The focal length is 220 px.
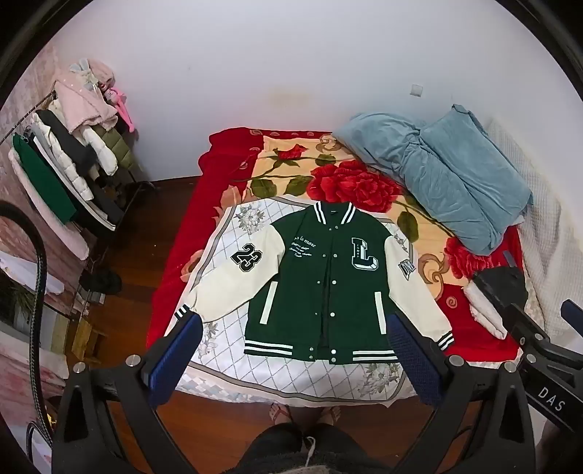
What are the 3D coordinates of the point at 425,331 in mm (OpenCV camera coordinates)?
(452, 294, 619)

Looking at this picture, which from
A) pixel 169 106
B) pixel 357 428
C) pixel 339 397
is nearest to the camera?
pixel 339 397

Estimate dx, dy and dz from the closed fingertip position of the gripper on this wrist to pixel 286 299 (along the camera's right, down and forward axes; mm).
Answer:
(-20, 145, 591)

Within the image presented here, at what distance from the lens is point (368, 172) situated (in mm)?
1087

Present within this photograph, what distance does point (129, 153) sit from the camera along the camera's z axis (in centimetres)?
111.9

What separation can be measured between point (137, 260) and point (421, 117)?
219.9 centimetres

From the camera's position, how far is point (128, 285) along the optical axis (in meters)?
1.218

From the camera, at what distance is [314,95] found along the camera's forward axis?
1.111m

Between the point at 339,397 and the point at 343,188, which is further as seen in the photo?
the point at 343,188

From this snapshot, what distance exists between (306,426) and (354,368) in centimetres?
54.2

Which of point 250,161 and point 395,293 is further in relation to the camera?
point 250,161

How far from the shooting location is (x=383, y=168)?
3.348 feet

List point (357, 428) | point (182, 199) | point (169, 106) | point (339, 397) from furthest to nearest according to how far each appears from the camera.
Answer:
1. point (182, 199)
2. point (169, 106)
3. point (357, 428)
4. point (339, 397)

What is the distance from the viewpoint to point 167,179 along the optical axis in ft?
5.534

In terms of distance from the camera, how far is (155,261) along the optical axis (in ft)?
4.310

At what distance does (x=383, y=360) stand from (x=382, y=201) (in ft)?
2.307

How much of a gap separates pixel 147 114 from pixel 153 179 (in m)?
0.683

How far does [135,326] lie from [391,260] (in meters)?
1.462

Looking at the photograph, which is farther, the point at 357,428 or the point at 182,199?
the point at 182,199

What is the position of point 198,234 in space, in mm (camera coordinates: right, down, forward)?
(-392, -42, 876)

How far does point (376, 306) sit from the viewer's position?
687 mm

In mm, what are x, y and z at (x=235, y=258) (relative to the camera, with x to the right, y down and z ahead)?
(-216, 51, 823)

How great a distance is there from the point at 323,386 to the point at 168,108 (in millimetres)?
1728

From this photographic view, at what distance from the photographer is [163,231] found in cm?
144.5

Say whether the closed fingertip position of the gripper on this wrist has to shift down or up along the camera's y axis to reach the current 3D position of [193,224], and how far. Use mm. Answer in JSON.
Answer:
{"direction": "up", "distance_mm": 123}

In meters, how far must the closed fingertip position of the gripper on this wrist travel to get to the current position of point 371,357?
0.600

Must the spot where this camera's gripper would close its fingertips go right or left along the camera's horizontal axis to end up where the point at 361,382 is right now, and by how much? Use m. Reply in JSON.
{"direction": "right", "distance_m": 0.209}
